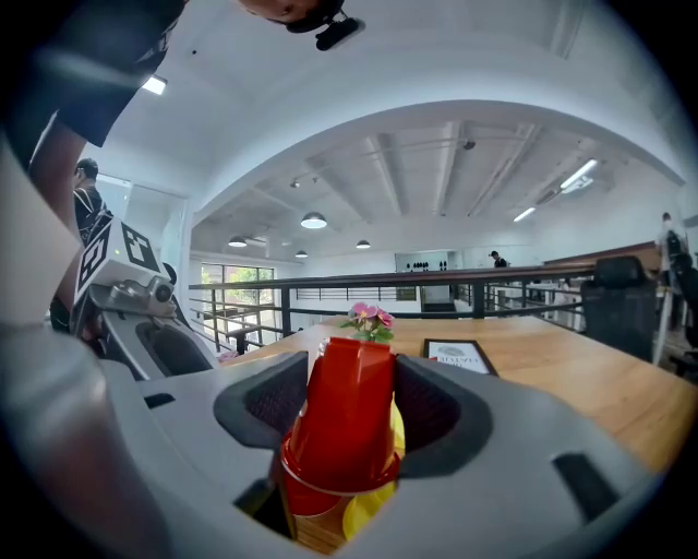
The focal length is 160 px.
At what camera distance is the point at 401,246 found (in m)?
5.536

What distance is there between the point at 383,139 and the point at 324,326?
3.393 m

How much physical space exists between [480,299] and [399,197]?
451.1 cm

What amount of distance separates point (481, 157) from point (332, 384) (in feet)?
14.596

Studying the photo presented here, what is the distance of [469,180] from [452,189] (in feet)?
1.793

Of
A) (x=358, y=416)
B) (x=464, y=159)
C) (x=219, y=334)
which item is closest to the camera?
(x=358, y=416)

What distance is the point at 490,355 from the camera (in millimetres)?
309

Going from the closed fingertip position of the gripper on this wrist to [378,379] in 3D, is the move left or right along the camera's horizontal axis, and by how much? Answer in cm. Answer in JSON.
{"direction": "right", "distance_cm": 2.6}

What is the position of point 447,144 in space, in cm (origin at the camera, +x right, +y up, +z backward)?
(182.0, 246.1, -232.7)

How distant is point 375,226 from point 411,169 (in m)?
2.569

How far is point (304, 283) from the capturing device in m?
1.117

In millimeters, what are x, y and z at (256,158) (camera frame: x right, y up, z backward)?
(-986, 1232, -1377)

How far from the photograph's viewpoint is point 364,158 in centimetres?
293.5

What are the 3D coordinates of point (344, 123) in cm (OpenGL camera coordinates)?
(-4.9, 115.2, -98.3)

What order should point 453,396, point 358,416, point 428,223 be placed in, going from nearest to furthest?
point 453,396, point 358,416, point 428,223

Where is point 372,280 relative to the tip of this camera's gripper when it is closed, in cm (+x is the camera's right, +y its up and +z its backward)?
(13.0, 3.0, -81.4)

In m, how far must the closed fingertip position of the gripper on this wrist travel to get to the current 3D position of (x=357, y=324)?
0.229

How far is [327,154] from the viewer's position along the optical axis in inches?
110.13

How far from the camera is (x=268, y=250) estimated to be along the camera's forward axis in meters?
5.372

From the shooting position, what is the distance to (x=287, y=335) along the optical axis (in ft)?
3.909

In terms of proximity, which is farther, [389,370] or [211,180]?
[211,180]

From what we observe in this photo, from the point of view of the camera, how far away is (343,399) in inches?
3.66

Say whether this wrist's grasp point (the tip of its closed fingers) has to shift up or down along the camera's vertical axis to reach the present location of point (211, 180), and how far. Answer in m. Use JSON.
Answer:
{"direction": "up", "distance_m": 1.513}

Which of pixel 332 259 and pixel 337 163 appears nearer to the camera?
pixel 337 163

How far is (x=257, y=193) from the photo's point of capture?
344.4 centimetres

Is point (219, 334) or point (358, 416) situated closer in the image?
point (358, 416)

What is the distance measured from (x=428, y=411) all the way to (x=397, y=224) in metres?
6.015
